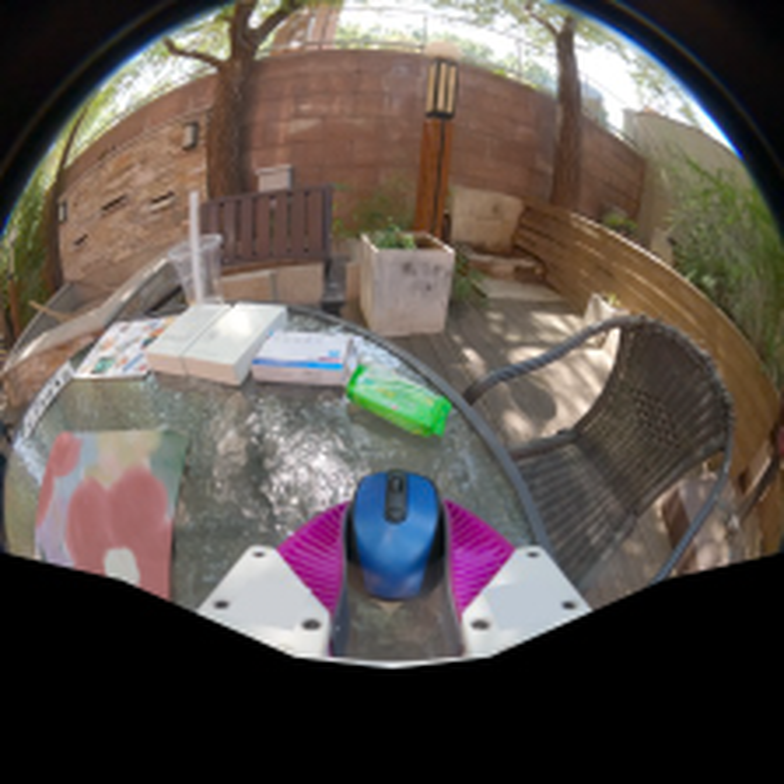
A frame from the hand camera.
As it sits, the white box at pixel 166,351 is 25mm tall.
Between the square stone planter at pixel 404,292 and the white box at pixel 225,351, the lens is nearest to the white box.
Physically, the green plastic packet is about 89mm in length.
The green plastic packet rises 20mm from the table.
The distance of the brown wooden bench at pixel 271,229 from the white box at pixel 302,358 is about 849mm.
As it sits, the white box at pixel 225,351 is 25mm tall.
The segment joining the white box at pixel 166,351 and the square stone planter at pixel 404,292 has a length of 1372mm.
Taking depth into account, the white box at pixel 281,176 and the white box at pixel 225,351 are 2878mm apart.
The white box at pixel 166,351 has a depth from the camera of 275mm.
